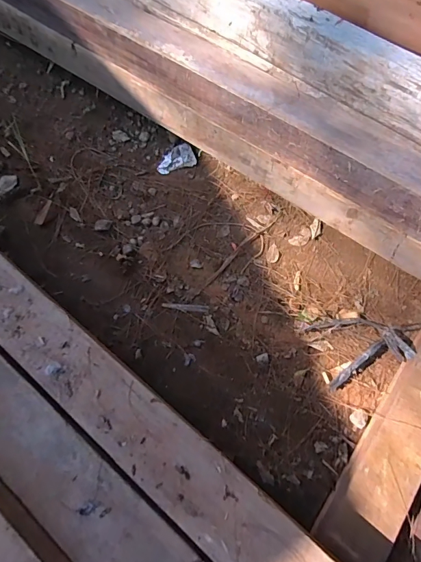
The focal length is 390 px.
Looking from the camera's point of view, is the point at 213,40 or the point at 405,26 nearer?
the point at 405,26

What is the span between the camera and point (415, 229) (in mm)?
645

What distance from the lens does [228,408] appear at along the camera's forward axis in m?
0.746

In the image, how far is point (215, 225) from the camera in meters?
0.884

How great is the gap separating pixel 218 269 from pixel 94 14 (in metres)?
0.598

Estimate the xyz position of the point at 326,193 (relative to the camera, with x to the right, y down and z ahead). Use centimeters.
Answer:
(23.1, -17.4, 72.7)

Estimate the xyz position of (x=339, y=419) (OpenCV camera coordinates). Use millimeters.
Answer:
(240, 249, 726)

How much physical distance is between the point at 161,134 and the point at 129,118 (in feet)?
0.343

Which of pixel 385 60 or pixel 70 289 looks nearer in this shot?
pixel 385 60

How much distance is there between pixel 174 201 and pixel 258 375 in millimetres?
435

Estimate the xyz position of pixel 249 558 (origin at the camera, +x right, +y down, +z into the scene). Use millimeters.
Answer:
(54, 347, 540)

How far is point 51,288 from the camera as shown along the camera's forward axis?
2.778 ft

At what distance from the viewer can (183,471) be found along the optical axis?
578 millimetres

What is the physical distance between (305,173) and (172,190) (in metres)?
0.343

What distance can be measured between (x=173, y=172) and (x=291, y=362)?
52.7 centimetres

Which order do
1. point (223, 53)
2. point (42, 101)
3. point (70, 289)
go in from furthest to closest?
1. point (42, 101)
2. point (70, 289)
3. point (223, 53)

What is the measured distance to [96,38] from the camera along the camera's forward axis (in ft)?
2.695

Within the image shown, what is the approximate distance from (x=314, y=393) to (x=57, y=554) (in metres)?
0.447

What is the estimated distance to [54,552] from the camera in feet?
1.780

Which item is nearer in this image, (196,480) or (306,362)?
(196,480)

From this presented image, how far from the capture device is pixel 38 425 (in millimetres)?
620

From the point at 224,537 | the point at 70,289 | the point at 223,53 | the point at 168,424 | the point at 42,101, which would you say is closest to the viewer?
the point at 224,537

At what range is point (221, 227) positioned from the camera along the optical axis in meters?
0.883
